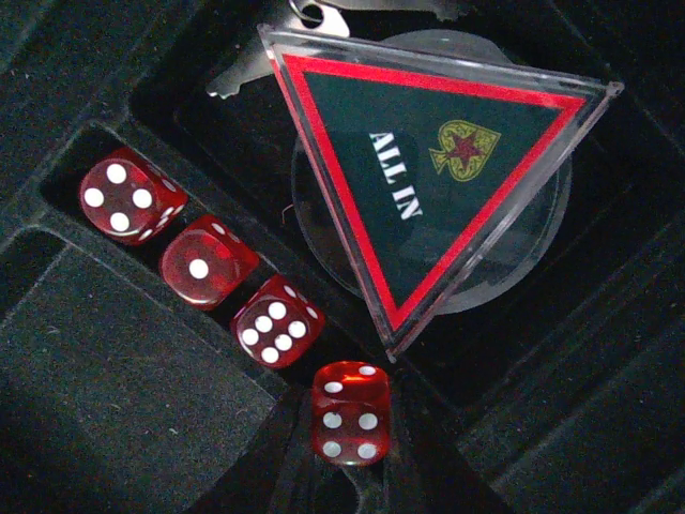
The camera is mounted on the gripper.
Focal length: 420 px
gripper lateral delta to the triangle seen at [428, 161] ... right: 1.6 cm
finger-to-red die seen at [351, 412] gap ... 1.9 cm
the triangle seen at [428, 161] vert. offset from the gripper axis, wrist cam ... up: 5.2 cm
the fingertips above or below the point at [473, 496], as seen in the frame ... above
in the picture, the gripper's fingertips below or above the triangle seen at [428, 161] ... below
